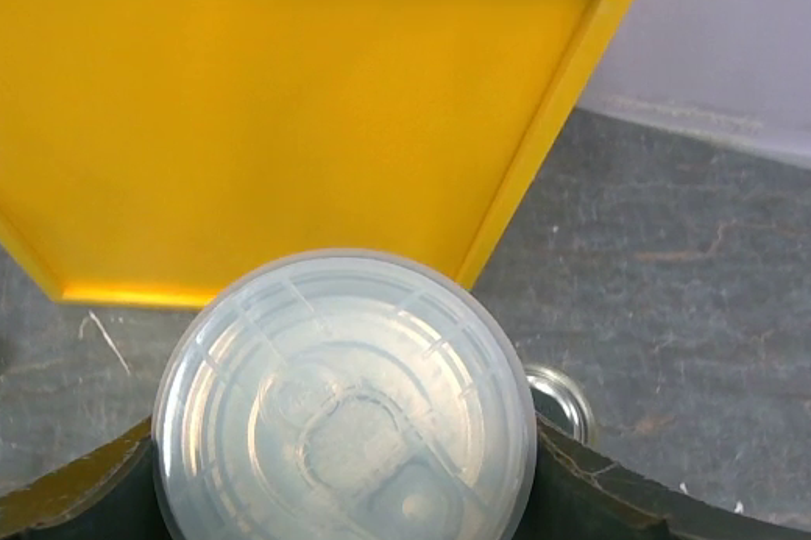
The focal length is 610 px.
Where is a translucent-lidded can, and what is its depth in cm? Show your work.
Location: (345, 415)
Edges: (158, 443), (534, 443)
Size in the image = 534 - 158 = 376 px
Physical size ≈ 6.5 cm
Distance from the camera = focal length × physical size / size in the image = 610 × 6.5 / 376 = 10.5 cm
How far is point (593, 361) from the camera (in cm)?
53.9
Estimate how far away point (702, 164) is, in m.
0.633
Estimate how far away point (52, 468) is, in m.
0.471
